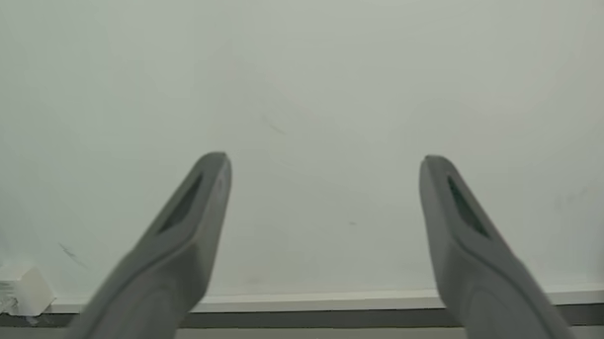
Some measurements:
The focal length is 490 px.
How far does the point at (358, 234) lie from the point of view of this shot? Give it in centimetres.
I'd estimate 71.2 cm.

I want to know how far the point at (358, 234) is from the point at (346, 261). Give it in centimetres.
Somewhere around 5.8 cm.

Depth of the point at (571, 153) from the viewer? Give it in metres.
That's 0.558 m.

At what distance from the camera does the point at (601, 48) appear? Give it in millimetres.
Looks like 489 mm.

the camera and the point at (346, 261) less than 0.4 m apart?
no

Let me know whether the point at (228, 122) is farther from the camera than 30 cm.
yes

